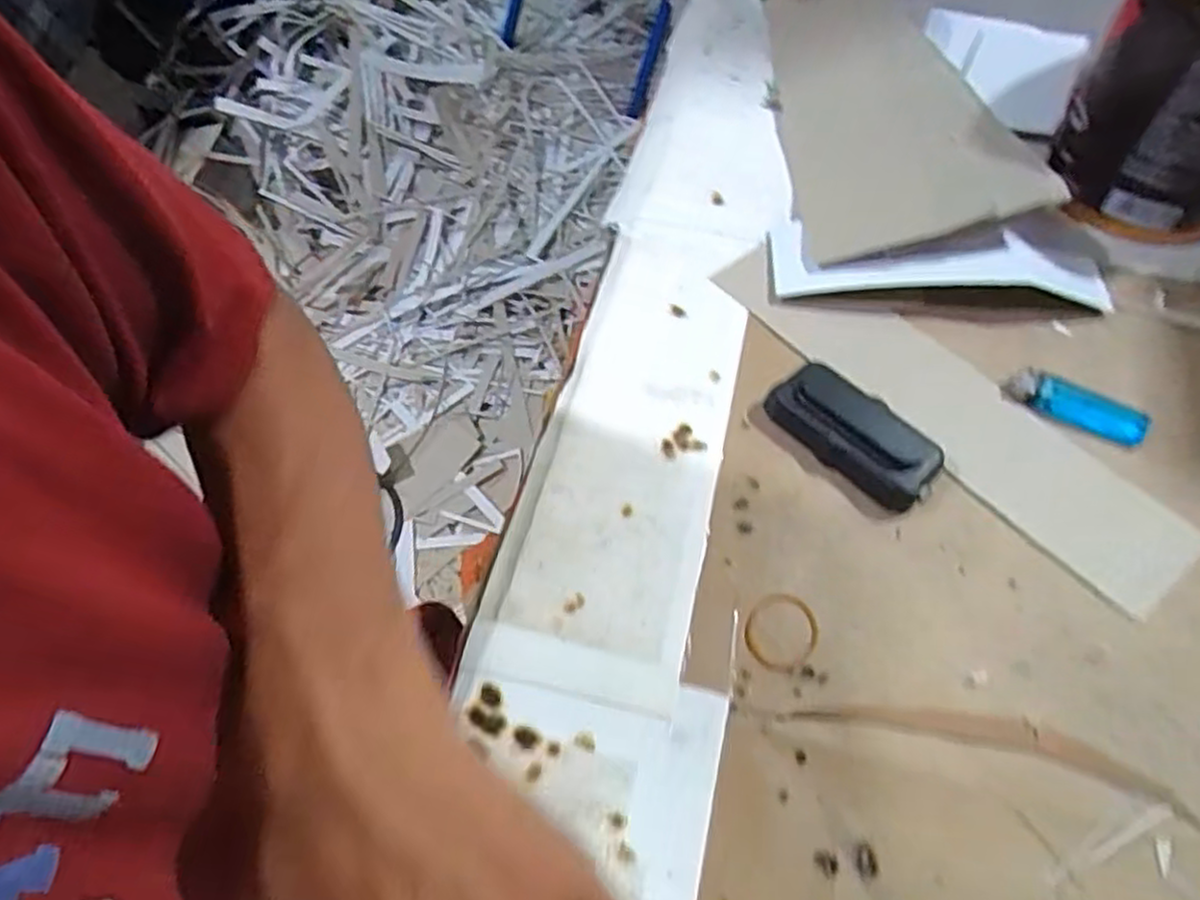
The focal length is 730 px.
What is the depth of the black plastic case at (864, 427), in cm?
44.2
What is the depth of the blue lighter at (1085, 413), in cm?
46.1
